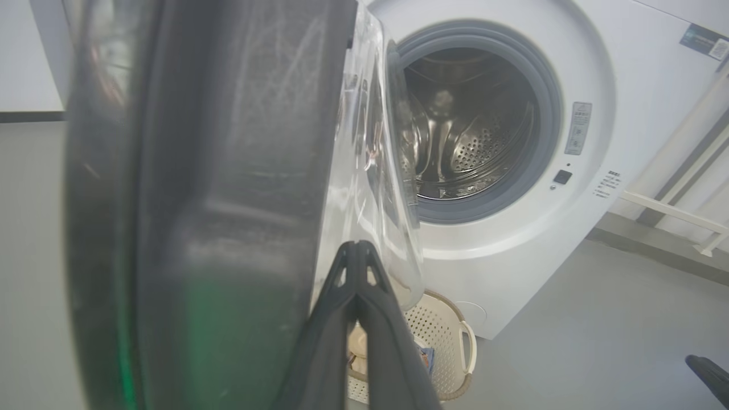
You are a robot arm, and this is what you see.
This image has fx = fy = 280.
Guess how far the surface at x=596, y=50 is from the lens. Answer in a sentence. The distance between the lens and the surface at x=596, y=50 is 13.6 inches.
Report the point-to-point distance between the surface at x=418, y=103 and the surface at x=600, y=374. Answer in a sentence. The Euclidean distance from the surface at x=418, y=103 to the surface at x=600, y=374 measures 31.1 inches.
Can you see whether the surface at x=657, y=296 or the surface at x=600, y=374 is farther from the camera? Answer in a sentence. Between the surface at x=657, y=296 and the surface at x=600, y=374, the one lying at greater depth is the surface at x=657, y=296.
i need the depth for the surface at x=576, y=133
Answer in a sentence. The camera's distance to the surface at x=576, y=133 comes out to 16.2 inches.
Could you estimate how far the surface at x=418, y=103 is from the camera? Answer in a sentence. The surface at x=418, y=103 sits 18.4 inches from the camera.
